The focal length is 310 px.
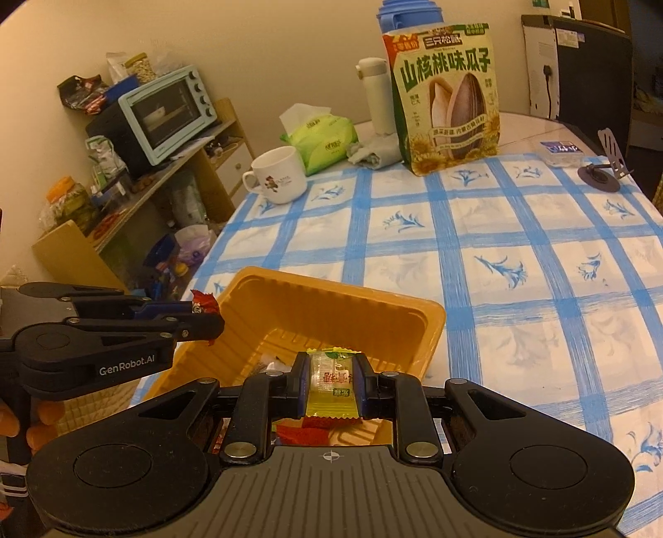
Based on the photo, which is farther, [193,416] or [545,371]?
[545,371]

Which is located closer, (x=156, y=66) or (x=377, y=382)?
(x=377, y=382)

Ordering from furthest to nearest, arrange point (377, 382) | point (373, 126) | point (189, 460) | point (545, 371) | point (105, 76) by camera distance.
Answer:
point (105, 76)
point (373, 126)
point (545, 371)
point (377, 382)
point (189, 460)

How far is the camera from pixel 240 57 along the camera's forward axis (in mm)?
953

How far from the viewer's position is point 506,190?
0.40 meters

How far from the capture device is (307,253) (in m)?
0.41

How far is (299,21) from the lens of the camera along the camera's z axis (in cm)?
82.0

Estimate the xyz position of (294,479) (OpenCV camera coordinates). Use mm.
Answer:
(-7, 36, 49)

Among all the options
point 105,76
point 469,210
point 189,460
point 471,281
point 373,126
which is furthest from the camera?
point 105,76

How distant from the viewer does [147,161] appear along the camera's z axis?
856mm

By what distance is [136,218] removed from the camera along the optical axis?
1099 millimetres

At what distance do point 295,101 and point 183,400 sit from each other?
4.228 ft

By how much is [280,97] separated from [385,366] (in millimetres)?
1204

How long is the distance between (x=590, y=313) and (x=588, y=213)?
0.19 meters

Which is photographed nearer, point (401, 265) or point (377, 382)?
point (377, 382)

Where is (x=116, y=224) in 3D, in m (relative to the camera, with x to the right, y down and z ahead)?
(-0.571, -0.164, 0.666)

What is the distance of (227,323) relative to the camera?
299 mm

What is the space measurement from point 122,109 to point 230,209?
1.960 ft

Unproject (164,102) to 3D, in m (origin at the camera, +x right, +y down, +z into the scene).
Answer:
(-0.626, -0.687, 0.881)

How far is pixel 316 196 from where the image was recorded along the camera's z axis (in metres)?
0.52

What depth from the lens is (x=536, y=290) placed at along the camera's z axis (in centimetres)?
27.4

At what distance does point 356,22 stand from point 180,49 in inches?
29.04

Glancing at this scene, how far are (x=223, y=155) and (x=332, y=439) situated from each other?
1.18 metres
